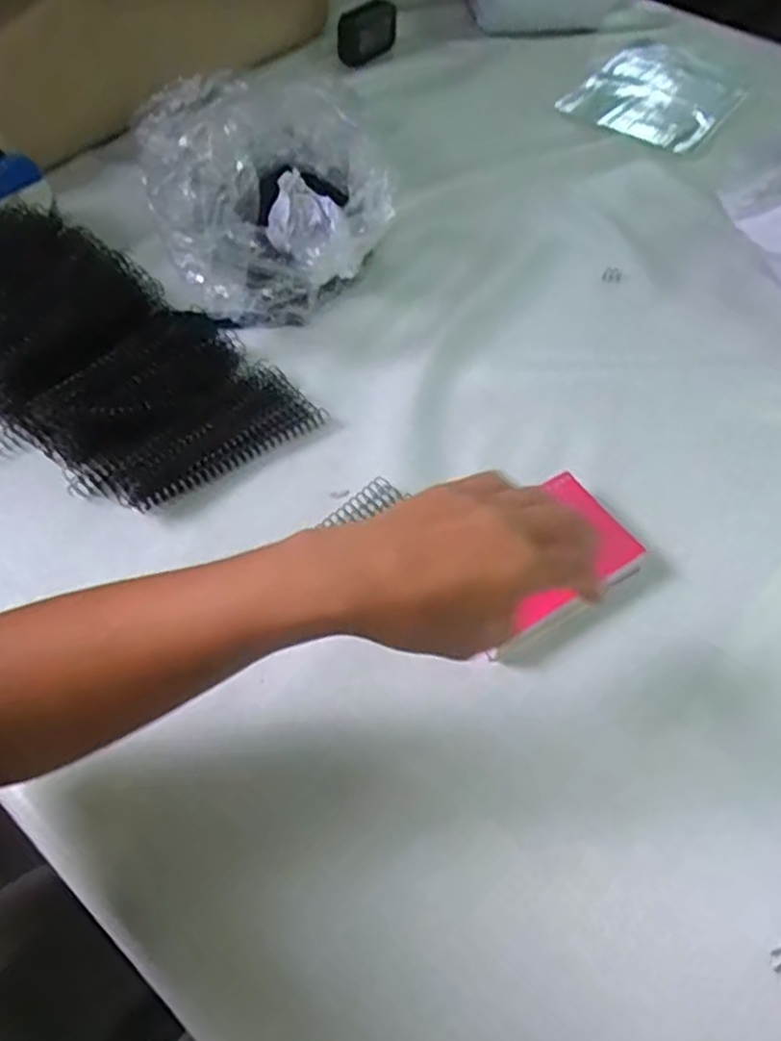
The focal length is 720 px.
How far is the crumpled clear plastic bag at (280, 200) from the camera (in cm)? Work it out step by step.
Opposite edges: (147, 200), (392, 200)
Actual size ≈ 20.4 cm
Apparent size = 392 - 147 = 245 px
Distance = focal length × actual size / apparent size = 720 × 20.4 / 245 = 60.0 cm
